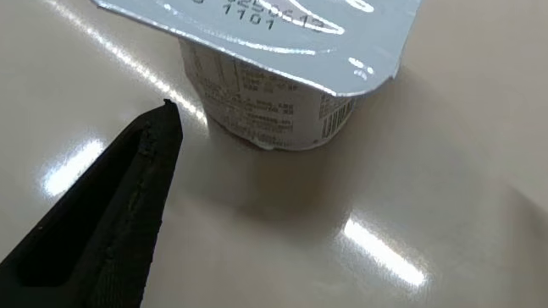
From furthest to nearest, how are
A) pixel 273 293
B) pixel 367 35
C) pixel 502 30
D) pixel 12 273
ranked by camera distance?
pixel 502 30
pixel 273 293
pixel 367 35
pixel 12 273

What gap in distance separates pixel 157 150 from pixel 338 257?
7.1 cm

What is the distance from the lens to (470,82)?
0.18 metres

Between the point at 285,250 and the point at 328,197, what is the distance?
21 millimetres

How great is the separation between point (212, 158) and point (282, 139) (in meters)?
0.03

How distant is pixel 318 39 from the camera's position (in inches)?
4.63

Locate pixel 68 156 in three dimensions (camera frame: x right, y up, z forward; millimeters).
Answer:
(-62, -1, 177)

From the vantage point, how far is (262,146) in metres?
0.17

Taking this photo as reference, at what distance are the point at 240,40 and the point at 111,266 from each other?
55mm

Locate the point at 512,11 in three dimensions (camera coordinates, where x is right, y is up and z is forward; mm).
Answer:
(86, 51, 189)

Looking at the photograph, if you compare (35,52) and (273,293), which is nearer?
(273,293)

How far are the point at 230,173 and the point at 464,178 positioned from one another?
0.236 feet

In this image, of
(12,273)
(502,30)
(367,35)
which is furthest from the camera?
(502,30)

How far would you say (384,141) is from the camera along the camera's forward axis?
17.3 cm

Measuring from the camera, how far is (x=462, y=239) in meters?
0.16

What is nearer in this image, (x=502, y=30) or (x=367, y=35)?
(x=367, y=35)

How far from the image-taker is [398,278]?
6.15 inches

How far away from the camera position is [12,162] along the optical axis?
177 millimetres

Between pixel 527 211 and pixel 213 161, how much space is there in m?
0.10

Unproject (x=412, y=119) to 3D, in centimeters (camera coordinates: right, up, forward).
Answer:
(4.5, 1.1, 17.5)

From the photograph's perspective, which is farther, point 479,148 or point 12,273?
point 479,148

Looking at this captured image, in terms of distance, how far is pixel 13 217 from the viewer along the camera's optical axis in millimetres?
170

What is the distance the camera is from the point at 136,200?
101 millimetres
